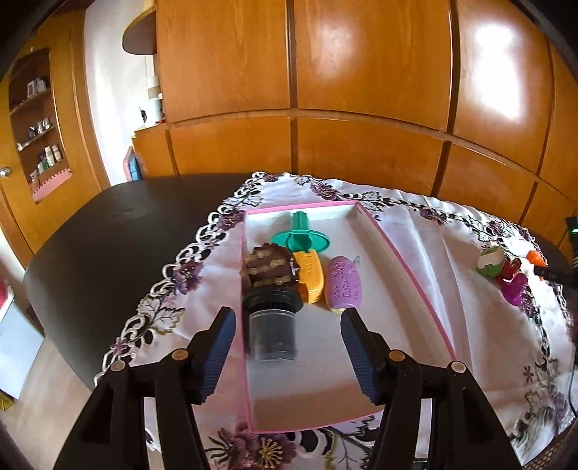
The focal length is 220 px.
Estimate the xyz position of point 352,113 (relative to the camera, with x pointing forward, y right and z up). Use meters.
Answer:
(0.419, 0.148, 0.317)

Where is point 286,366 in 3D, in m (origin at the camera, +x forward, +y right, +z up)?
(0.187, -0.001, -0.105)

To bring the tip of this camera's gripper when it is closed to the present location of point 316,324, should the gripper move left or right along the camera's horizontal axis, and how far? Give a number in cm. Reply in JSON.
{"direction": "right", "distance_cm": 3.1}

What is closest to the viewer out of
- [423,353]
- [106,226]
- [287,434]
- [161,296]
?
[287,434]

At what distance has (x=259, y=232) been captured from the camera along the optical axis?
0.338 metres

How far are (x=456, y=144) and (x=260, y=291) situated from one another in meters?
0.564

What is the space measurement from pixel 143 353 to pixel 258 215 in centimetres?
25.7

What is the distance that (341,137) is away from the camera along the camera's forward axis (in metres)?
0.463

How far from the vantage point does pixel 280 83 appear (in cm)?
40.2

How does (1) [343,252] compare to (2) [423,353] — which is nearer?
(2) [423,353]

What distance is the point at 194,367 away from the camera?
6.6cm

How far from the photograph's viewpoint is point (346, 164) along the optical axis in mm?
504

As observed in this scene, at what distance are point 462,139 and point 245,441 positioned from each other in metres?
0.681

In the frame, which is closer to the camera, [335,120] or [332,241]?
[332,241]

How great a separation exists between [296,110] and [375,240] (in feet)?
1.191

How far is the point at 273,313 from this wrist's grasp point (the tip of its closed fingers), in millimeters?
56

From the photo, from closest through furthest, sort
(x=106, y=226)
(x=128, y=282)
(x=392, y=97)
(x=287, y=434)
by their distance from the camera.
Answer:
(x=287, y=434) → (x=128, y=282) → (x=392, y=97) → (x=106, y=226)

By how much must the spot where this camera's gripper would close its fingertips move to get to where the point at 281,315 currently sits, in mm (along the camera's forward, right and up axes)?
(52, -4, -18)

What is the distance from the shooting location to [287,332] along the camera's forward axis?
17.5 cm

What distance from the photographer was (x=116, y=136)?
1064 millimetres

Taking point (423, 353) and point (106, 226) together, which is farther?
point (106, 226)

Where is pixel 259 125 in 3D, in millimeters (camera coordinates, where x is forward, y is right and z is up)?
(485, -70, 314)

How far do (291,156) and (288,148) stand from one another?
2.2 centimetres

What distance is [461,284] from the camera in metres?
0.252

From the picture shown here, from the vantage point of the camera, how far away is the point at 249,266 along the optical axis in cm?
22.9

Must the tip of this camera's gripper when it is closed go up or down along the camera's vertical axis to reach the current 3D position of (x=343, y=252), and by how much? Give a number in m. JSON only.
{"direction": "up", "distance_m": 0.035}

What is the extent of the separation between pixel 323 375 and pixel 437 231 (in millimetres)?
331
